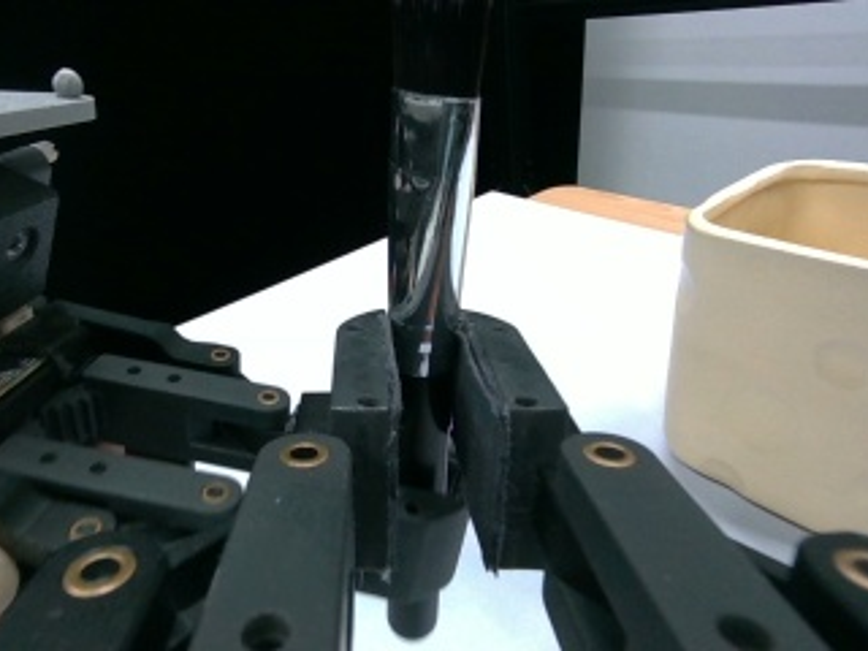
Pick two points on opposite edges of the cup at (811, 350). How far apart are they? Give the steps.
Actual span ≈ 13.4 cm
Edges: (796, 523), (829, 161)
Span in pixels = √((829 - 796)² + (523 - 161)²) = 364 px
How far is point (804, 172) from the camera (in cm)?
22.4
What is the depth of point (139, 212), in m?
0.91
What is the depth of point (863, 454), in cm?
17.9
